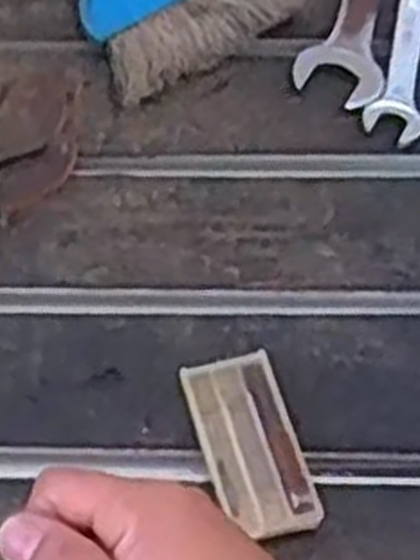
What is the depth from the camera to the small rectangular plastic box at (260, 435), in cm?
58.4
